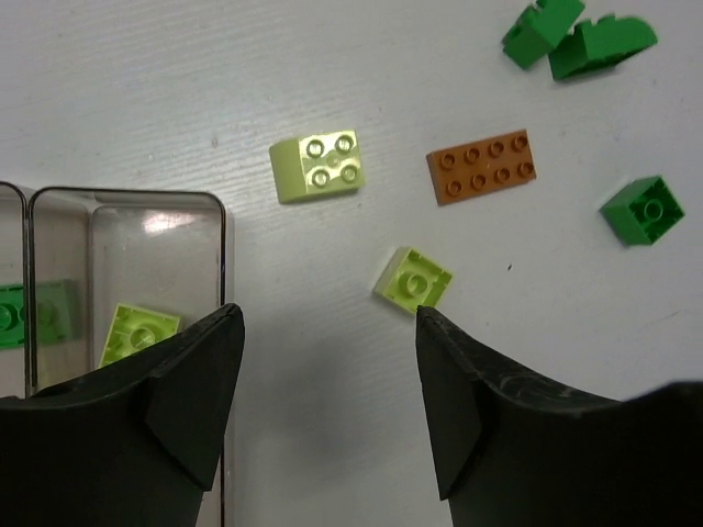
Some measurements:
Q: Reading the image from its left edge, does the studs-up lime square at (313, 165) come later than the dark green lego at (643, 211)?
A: no
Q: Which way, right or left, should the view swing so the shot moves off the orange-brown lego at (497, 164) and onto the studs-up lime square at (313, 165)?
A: left
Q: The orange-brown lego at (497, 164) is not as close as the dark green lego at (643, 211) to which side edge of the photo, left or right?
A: right
